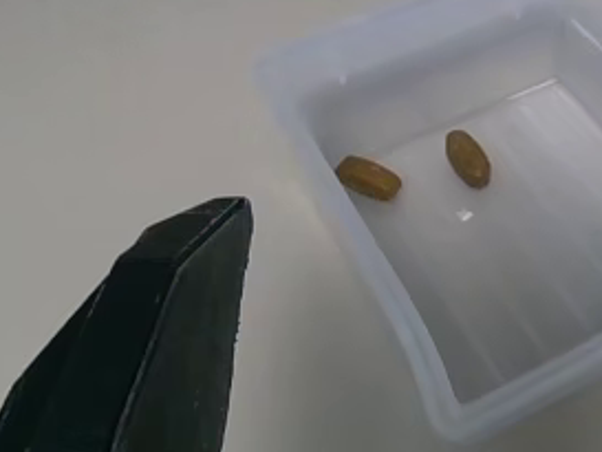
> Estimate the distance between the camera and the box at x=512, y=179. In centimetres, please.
Depth: 23.2 centimeters.
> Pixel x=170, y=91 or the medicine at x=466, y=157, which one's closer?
It looks like the medicine at x=466, y=157 is nearer.
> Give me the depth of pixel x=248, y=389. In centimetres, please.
I'd estimate 21.0 centimeters.
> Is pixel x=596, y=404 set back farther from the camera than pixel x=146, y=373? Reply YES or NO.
YES.
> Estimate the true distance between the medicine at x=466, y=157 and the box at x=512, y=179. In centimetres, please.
It comes to 1.6 centimeters.
